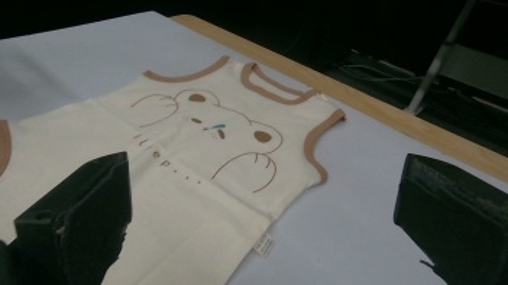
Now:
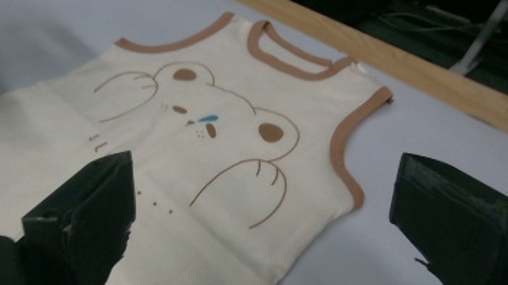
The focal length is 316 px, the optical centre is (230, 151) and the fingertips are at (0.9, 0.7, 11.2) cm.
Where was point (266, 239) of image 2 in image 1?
[265, 198]
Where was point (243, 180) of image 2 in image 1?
[246, 164]
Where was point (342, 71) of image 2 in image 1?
[310, 99]
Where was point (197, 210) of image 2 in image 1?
[217, 181]
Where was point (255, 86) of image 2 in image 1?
[249, 106]
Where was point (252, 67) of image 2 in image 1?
[246, 94]
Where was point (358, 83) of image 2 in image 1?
[321, 106]
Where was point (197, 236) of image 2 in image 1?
[219, 196]
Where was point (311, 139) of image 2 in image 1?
[291, 141]
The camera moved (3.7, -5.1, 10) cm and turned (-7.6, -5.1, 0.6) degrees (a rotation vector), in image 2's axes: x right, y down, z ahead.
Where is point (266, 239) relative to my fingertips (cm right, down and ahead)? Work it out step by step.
Same point in image 1: (265, 198)
Lens distortion: small
Without the rotation = (265, 198) rotated by (7.6, 5.1, -0.6) degrees = (294, 156)
Shift in y = 156 - 239 = -83 px
Pixels from centre = 156 - 151 = 5 px
Depth = (focal length · move down - pixels from centre · move ahead) / shift = (316 · (-5.1) - 5 · 10) / (-83) = (-1611.6 - 50) / (-83) = -1661.6 / (-83) = 20.0 cm
Right of the camera = (x - centre x) · depth / focal length = (266 - 230) · 20.0 / 316 = 2.3 cm
Down from the camera = (y - centre y) · depth / focal length = (239 - 151) · 20.0 / 316 = 5.6 cm
Offset = (right, down, depth) - fingertips = (2.3, 5.6, 20.0) - (0.9, 0.7, 11.2) = (1.4, 4.9, 8.8) cm
Between the fingers? no
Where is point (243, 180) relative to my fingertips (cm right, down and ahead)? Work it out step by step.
Same point in image 1: (246, 164)
Lens distortion: small
Without the rotation = (246, 164) rotated by (7.6, 5.1, -0.6) degrees = (274, 122)
Shift in y = 122 - 180 = -58 px
Pixels from centre = 122 - 151 = -29 px
Depth = (focal length · move down - pixels from centre · move ahead) / shift = (316 · (-5.1) - (-29) · 10) / (-58) = (-1611.6 - (-290)) / (-58) = -1321.6 / (-58) = 22.8 cm
Right of the camera = (x - centre x) · depth / focal length = (243 - 230) · 22.8 / 316 = 0.9 cm
Down from the camera = (y - centre y) · depth / focal length = (180 - 151) · 22.8 / 316 = 2.1 cm
Offset = (right, down, depth) - fingertips = (0.9, 2.1, 22.8) - (0.9, 0.7, 11.2) = (0.0, 1.4, 11.6) cm
Between the fingers? no
